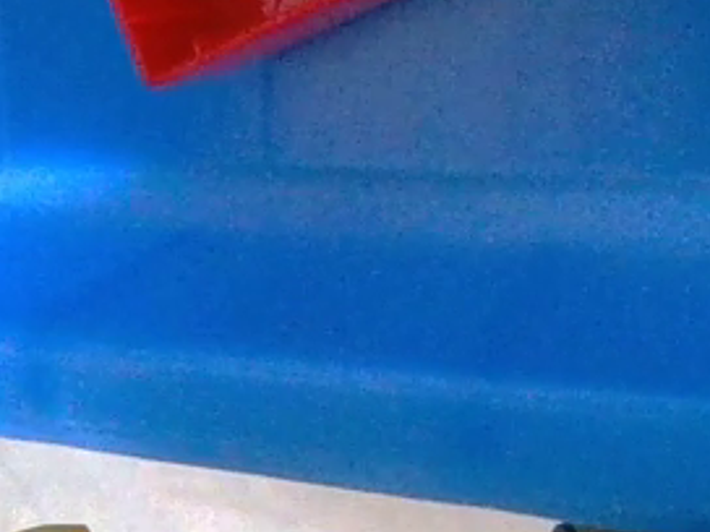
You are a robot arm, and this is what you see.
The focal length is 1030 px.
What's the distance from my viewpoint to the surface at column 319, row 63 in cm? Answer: 12.3 centimetres
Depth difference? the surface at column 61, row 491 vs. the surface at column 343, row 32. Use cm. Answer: 4.5 centimetres
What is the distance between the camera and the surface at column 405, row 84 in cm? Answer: 12.1 centimetres
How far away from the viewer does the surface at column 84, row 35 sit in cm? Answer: 13.4 centimetres
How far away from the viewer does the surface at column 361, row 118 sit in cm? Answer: 12.3 centimetres
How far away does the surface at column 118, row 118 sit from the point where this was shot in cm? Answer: 13.5 centimetres
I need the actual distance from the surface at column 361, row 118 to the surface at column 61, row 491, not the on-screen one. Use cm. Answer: 8.4 centimetres
